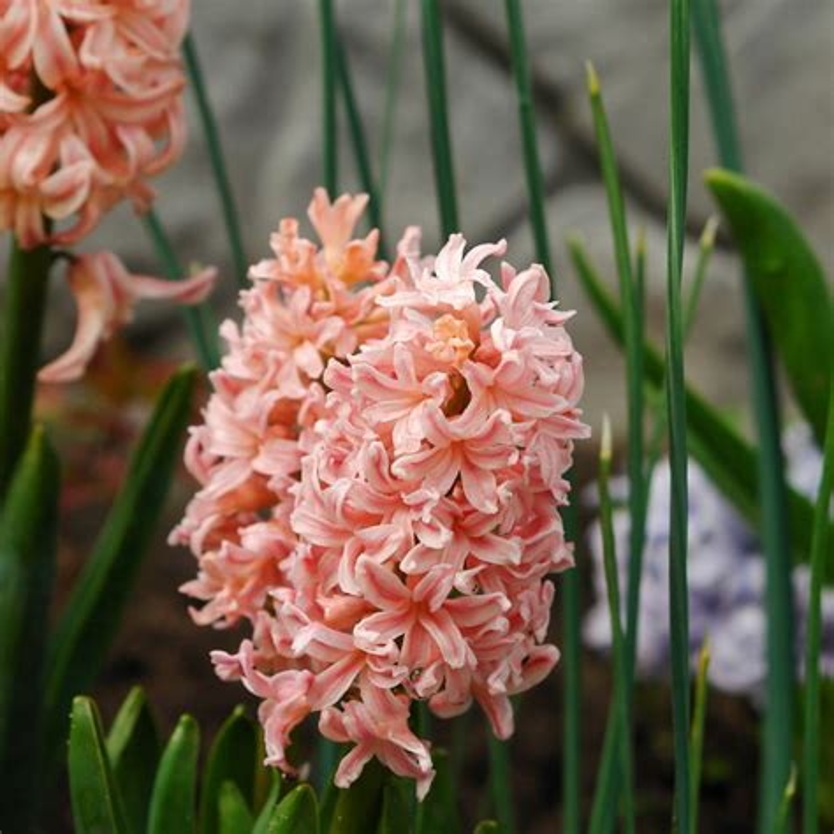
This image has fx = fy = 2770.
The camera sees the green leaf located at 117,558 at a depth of 74 centimeters.
